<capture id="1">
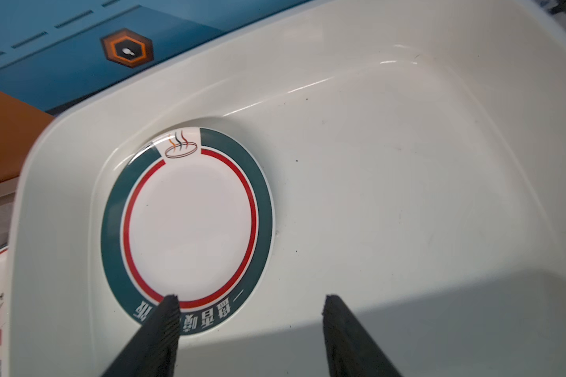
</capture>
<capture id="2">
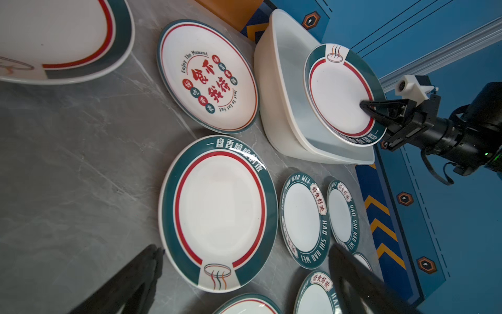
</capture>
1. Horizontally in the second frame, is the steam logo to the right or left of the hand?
right
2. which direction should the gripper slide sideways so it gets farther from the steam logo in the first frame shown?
right
